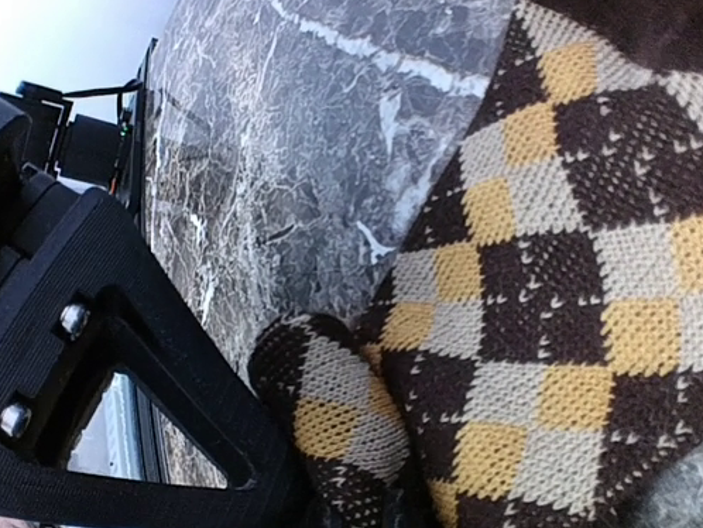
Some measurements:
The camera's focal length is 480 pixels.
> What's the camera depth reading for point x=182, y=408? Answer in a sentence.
The camera sees point x=182, y=408 at a depth of 9.5 centimeters.
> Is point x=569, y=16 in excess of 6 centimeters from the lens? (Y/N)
Y
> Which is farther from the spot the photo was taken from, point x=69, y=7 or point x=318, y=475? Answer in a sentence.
Depth comparison of point x=69, y=7 and point x=318, y=475: the farther is point x=69, y=7.
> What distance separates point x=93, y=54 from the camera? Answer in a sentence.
Point x=93, y=54 appears at a camera distance of 54.1 centimeters.
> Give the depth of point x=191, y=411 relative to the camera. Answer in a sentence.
Point x=191, y=411 appears at a camera distance of 9.4 centimeters.
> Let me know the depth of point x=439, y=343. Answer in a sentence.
The estimated depth of point x=439, y=343 from the camera is 9.4 centimeters.
